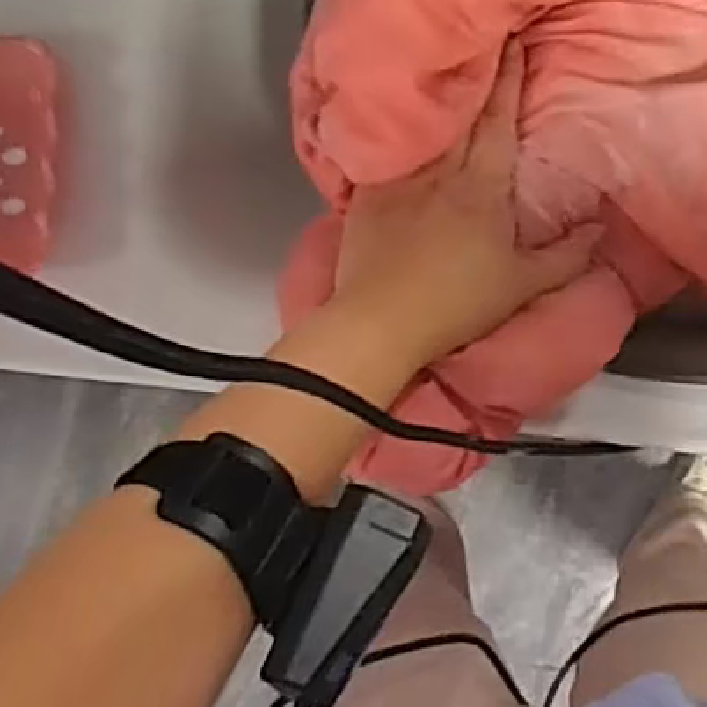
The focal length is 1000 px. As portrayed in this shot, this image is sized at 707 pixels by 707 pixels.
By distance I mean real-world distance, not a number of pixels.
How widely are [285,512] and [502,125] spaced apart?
0.678ft

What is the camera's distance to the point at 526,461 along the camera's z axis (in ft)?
4.558

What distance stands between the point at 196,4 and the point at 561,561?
96.0 centimetres

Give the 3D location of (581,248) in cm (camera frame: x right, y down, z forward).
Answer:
(10.7, -4.9, 45.5)

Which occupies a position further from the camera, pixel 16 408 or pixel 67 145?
pixel 16 408

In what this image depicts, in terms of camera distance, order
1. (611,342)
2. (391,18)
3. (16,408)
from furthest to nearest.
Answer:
(16,408), (611,342), (391,18)

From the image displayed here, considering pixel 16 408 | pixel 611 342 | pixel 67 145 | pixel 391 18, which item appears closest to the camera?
pixel 391 18

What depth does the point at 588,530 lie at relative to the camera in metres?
1.349

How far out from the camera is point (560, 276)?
44.6 centimetres

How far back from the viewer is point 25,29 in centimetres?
62.8

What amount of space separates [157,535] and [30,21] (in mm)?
418

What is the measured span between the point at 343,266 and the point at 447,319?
0.238 ft

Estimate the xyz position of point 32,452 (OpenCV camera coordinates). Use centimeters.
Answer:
(-37.0, 10.7, 126.5)

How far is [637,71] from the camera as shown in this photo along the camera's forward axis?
44.6 centimetres

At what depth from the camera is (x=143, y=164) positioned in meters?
0.559

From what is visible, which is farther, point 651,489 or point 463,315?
point 651,489

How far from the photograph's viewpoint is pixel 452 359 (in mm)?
451

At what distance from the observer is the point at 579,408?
49.5 centimetres

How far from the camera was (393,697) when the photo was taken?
1.937ft

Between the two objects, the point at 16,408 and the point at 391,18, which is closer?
the point at 391,18

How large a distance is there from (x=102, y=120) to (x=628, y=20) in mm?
285

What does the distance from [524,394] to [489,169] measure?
10.5cm

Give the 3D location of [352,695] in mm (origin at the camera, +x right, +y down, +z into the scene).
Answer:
(3, 188, 600)
